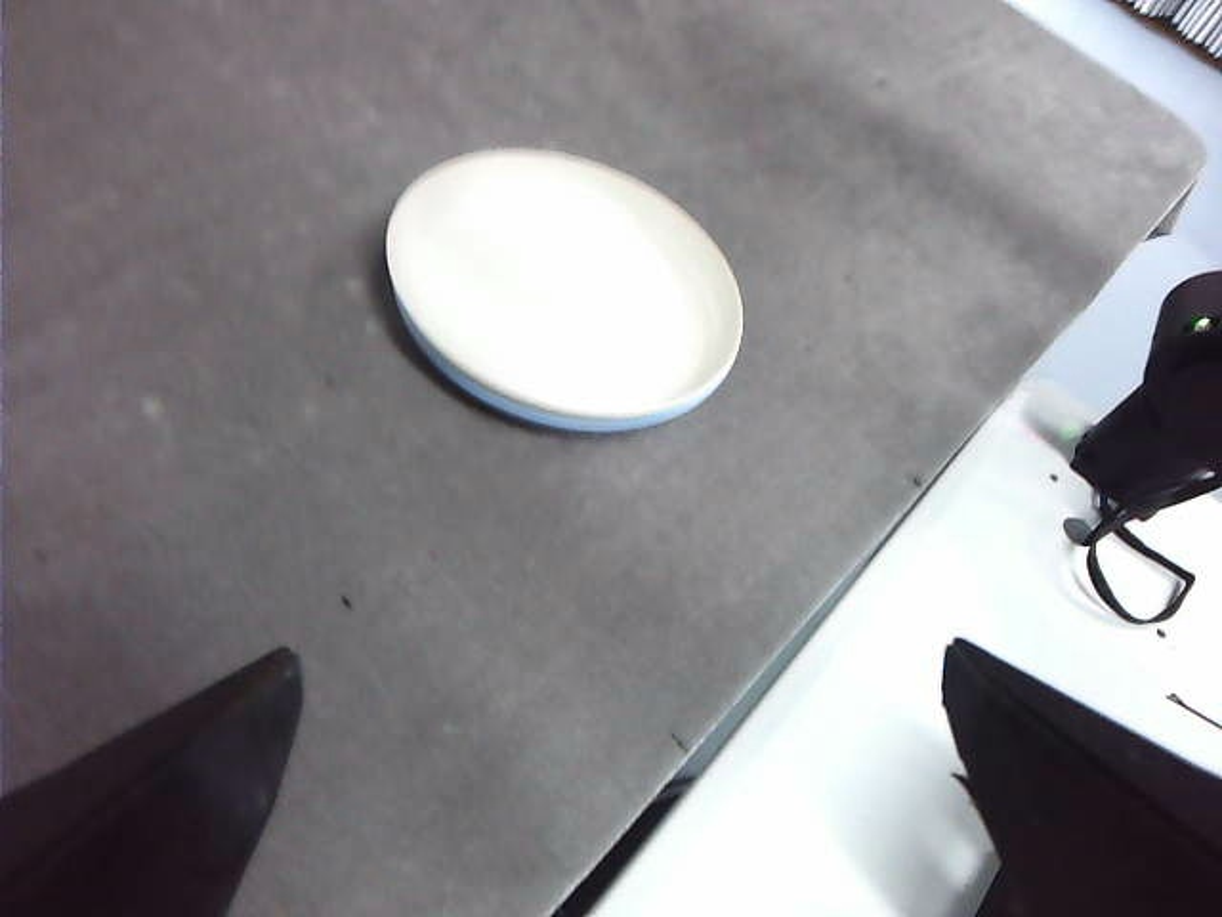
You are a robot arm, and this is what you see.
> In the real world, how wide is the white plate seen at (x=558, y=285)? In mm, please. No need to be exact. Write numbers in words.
Two hundred one millimetres.
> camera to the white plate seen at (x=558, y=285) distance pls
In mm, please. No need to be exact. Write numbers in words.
Five hundred ten millimetres.
